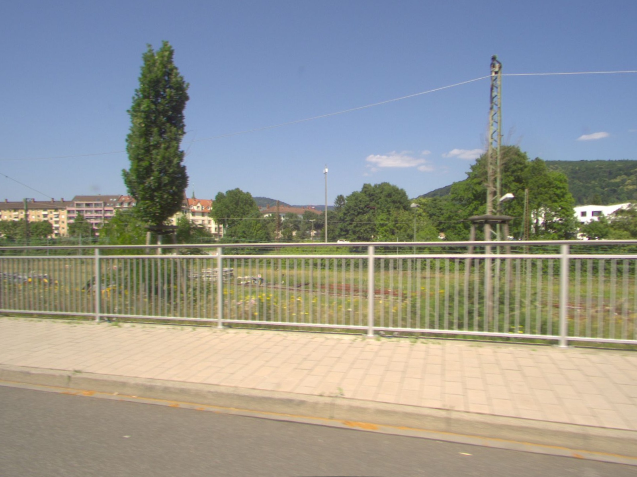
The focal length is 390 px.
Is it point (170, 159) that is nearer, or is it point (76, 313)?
point (76, 313)

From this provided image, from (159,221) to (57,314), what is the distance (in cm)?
265

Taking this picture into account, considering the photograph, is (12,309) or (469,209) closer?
(12,309)

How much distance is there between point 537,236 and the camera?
73.3m

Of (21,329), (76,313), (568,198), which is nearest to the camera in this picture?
(21,329)

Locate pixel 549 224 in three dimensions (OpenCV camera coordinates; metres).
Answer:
(43.28, -2.48, 71.27)

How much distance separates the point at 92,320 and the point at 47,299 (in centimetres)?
240

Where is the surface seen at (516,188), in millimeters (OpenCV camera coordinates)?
(39579, -9569, 76420)

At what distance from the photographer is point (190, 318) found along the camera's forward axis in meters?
7.50

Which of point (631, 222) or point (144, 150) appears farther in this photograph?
point (631, 222)

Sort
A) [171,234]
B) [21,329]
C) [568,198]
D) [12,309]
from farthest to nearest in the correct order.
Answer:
1. [568,198]
2. [171,234]
3. [12,309]
4. [21,329]

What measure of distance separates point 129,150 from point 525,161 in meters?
84.0

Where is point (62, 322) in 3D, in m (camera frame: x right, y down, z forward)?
(-4.43, 1.42, 6.98)

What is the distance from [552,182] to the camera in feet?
238

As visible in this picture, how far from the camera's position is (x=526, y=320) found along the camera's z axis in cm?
568

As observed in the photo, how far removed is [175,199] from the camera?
29.1 feet

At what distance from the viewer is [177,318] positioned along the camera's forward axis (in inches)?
300

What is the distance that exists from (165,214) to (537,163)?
8234cm

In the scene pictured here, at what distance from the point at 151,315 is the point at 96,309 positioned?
1.00 metres

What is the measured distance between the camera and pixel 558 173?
246ft

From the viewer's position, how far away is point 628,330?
17.2 ft

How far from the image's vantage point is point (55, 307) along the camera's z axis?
8756 mm

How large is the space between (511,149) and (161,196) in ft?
23.4
